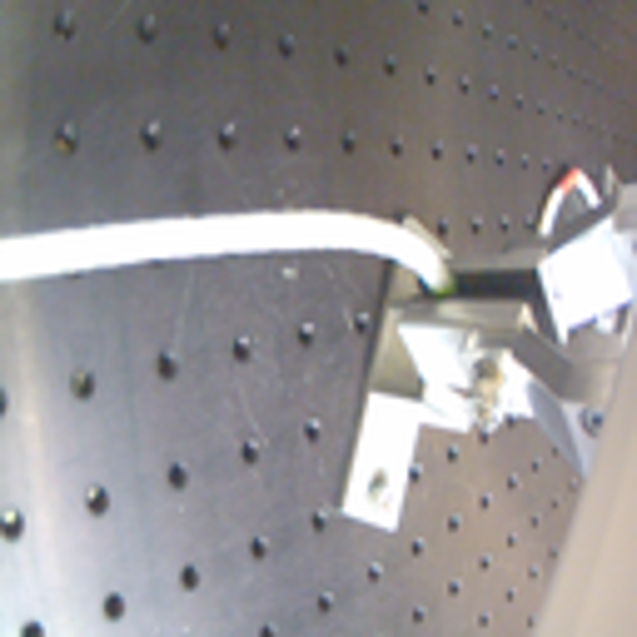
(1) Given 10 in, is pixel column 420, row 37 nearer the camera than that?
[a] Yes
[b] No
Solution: a
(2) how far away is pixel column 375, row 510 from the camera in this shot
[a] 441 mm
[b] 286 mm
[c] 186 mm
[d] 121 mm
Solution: c
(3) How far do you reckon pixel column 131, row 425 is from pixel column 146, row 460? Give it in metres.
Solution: 0.009 m
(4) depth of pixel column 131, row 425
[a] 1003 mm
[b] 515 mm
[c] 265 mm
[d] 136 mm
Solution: d
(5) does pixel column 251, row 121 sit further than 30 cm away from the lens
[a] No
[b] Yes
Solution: a
